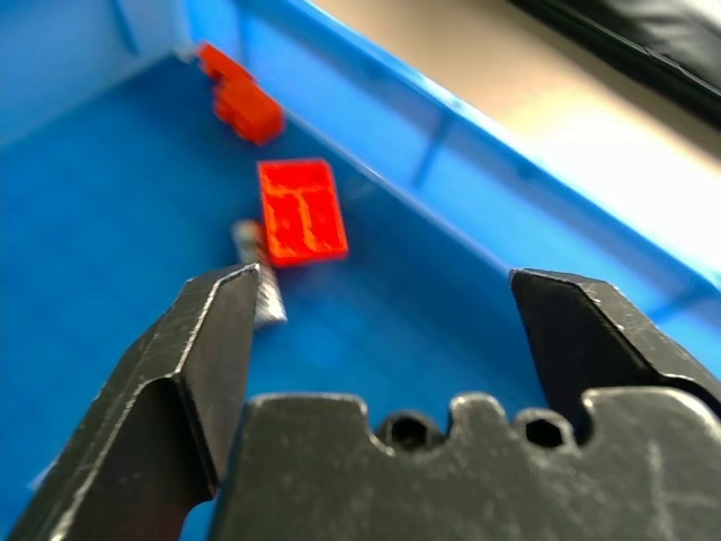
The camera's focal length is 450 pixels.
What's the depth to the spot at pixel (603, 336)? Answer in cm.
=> 6.9
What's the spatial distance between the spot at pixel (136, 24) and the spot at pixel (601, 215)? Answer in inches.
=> 9.4
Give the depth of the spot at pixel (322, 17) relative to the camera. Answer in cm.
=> 19.9
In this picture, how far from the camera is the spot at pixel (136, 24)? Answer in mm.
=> 225
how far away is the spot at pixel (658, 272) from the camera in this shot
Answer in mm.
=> 176
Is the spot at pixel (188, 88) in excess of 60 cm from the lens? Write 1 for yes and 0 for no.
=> 0
